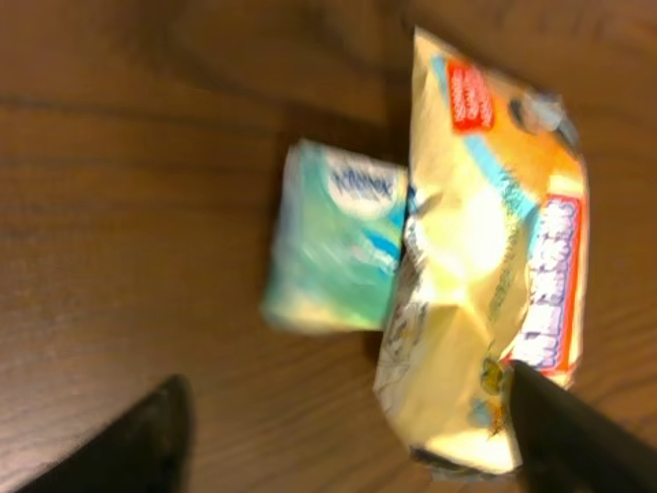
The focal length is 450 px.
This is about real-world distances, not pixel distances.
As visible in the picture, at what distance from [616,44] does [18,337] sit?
380mm

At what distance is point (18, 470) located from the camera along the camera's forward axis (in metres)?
0.172

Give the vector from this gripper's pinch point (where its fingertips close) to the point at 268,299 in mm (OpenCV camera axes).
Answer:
(-28, -11, 100)

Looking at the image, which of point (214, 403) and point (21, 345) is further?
point (21, 345)

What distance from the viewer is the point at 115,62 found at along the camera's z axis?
0.180 m

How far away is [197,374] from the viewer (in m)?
0.197

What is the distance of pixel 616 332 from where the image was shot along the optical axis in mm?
306

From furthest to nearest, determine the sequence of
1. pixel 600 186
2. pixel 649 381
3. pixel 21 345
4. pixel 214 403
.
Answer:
pixel 649 381 → pixel 600 186 → pixel 21 345 → pixel 214 403

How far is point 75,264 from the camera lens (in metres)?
0.177

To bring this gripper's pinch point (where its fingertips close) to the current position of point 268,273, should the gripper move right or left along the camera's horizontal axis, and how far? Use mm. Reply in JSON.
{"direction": "left", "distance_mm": 30}

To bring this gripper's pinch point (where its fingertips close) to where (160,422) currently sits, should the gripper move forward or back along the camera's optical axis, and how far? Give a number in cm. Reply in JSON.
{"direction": "back", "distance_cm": 2.3}

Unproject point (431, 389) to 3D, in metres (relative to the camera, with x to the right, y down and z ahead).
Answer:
(0.046, 0.063, 0.195)

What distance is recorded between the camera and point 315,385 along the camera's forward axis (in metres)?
0.219

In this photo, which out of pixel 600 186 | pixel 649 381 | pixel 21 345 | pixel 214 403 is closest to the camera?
pixel 214 403

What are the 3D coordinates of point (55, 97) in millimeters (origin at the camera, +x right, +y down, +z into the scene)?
(-106, -57, 172)

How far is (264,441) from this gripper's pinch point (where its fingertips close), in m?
0.132

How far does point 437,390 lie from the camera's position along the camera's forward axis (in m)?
0.194

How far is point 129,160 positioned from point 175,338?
77 millimetres

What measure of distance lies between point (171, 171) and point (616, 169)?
0.945ft

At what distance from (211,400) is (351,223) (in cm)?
11.8

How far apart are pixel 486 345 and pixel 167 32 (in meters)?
0.193

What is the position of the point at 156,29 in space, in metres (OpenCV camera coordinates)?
(-0.072, -0.091, 0.185)

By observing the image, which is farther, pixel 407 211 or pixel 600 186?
pixel 600 186

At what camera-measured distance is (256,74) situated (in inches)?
7.96

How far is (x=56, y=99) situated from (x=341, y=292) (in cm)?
13.7

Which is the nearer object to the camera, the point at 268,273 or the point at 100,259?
the point at 100,259

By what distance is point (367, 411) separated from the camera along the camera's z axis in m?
0.231
